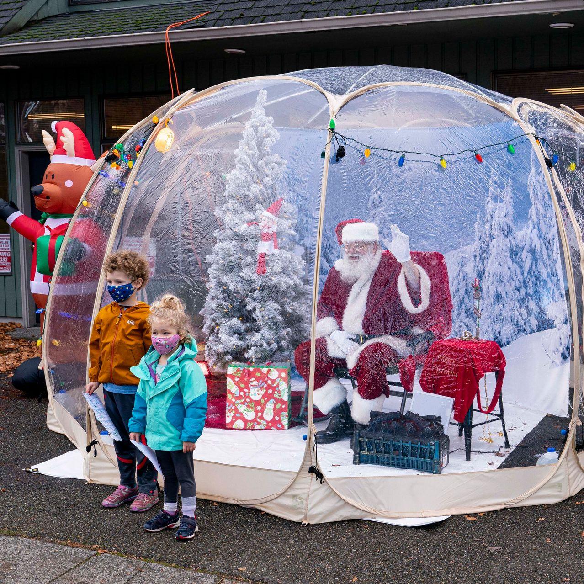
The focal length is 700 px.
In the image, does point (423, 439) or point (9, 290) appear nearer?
point (423, 439)

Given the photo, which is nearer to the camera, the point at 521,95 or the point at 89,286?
the point at 89,286

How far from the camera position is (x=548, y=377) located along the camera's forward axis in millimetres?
4145

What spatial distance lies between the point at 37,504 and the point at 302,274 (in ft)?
6.89

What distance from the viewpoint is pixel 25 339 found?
8766mm

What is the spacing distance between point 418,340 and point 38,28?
23.5 feet

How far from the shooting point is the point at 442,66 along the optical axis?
753cm

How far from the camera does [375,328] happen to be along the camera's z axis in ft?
13.4

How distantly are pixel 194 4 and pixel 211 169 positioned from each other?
16.4 ft

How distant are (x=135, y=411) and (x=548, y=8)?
5.17 metres

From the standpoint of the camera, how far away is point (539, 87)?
7.31 meters

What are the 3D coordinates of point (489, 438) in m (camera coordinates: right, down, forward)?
(1.19, 0.89, 4.20)

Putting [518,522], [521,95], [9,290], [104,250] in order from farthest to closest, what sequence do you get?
[9,290]
[521,95]
[104,250]
[518,522]

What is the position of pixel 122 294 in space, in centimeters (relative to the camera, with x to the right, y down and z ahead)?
(-95, 1, 392)

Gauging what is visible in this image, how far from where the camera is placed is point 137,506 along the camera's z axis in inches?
158

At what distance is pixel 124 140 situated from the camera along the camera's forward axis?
16.8ft

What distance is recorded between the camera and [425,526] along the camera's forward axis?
3801 mm

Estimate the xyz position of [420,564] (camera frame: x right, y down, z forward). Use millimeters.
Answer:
(632, 1336, 3416)

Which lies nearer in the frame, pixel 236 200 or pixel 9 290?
pixel 236 200

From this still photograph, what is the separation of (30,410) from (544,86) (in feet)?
19.6

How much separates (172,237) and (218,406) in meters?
1.11

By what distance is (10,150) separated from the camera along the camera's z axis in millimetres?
9383

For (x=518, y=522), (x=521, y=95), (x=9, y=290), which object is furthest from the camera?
(x=9, y=290)
